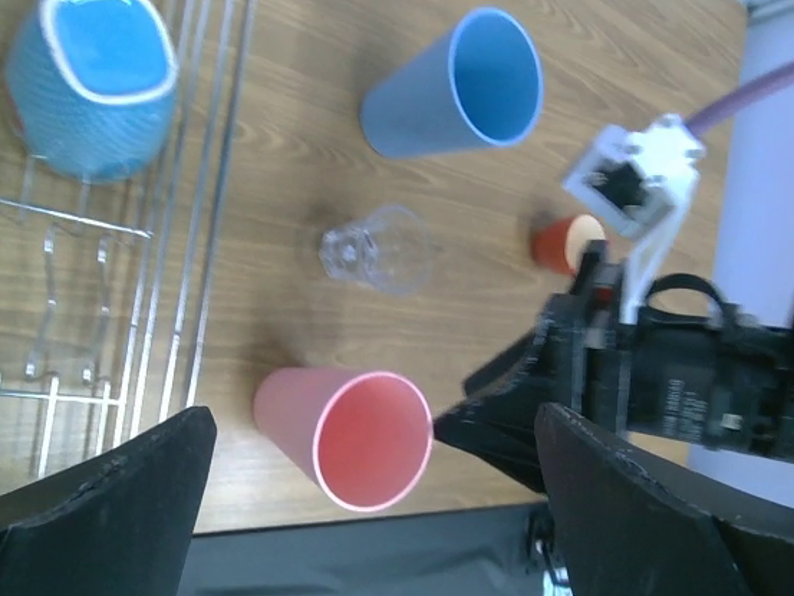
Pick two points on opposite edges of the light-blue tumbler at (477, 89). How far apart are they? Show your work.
Actual size ≈ 13.5 cm
Edge pixels: (391, 157), (534, 46)
Size in pixels = √((534 − 391)² + (157 − 46)²) = 181 px
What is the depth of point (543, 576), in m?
0.66
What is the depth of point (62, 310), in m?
0.36
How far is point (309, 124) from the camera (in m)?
0.44
